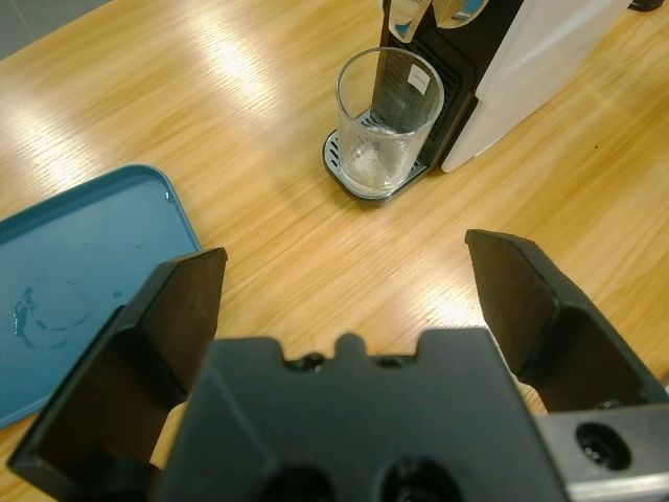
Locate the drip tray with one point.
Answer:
(331,154)

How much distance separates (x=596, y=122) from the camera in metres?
0.343

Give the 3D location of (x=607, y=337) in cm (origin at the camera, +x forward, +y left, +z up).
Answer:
(6.4, -5.6, -1.4)

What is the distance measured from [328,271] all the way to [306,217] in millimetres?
58

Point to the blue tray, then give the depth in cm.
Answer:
[73,283], 26.5 cm

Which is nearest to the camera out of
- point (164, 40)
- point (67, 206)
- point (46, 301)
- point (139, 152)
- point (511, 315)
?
point (511, 315)

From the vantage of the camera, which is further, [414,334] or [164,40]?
[164,40]

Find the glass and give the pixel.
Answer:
(387, 119)

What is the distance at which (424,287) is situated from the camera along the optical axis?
28.3 cm

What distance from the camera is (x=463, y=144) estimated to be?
267 millimetres

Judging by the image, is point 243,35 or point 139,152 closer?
point 139,152

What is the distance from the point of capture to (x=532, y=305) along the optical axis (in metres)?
0.080

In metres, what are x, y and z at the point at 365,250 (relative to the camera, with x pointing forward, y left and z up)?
(0.289, -0.022, 0.019)

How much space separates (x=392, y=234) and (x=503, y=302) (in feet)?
0.674

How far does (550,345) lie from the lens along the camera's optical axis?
7.7 centimetres

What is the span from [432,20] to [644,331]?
32.2cm

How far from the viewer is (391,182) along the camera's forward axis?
261 mm

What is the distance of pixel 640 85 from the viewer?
0.362m

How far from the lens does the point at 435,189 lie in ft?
1.017

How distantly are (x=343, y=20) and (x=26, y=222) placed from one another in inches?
15.44
